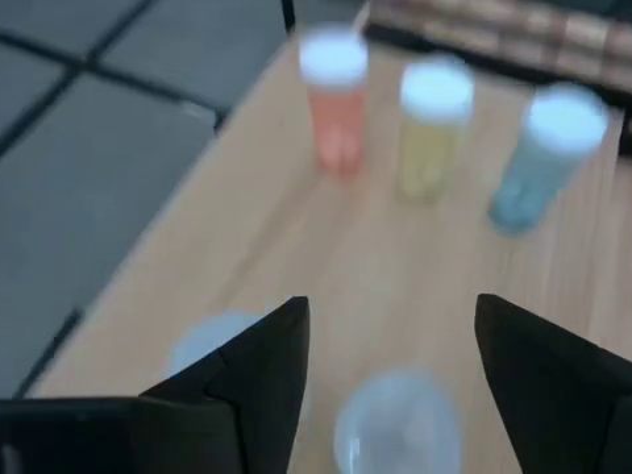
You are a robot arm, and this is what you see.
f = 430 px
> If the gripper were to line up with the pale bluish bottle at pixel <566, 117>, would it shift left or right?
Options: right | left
right
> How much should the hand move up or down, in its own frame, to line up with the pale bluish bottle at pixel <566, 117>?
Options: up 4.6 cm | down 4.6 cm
up 4.6 cm
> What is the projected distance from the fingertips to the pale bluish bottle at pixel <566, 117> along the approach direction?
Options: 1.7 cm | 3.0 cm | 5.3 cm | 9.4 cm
5.3 cm
